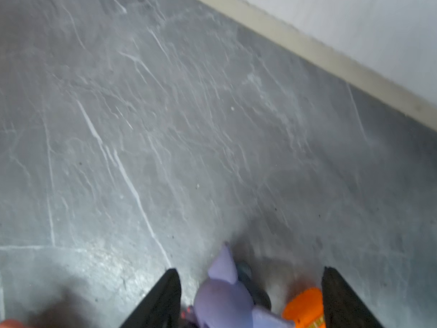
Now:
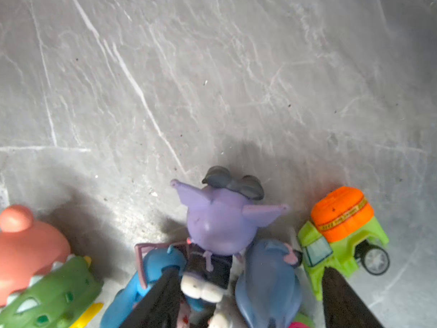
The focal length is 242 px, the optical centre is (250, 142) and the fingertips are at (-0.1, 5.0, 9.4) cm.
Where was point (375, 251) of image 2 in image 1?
out of view
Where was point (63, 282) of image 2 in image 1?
out of view
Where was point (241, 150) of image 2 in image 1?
[229, 252]
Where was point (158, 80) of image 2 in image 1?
[154, 184]
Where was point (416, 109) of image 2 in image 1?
[396, 214]
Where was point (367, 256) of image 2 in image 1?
out of view
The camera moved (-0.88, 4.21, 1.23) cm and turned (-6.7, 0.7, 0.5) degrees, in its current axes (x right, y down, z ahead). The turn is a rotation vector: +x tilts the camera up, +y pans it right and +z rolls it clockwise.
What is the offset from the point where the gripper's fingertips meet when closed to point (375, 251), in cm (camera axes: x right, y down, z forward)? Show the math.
Match in image 1: out of view, so can't triangulate
Depth ≈ 11.7 cm
Right of the camera ≈ 6.1 cm
Down from the camera ≈ 4.9 cm
From the fingertips = (right, down, depth) − fingertips = (6.1, 4.9, 11.7) − (-0.1, 5.0, 9.4) = (6.2, -0.1, 2.3) cm
Is that point where the fingertips would close? no
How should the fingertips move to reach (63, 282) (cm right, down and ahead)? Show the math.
Match in image 1: out of view, so can't triangulate
Depth ≈ 11.8 cm
Right of the camera ≈ -9.2 cm
Down from the camera ≈ 6.4 cm
From the fingertips = (right, down, depth) − fingertips = (-9.2, 6.4, 11.8) − (-0.1, 5.0, 9.4) = (-9.1, 1.4, 2.4) cm
Is that point where the fingertips would close? no
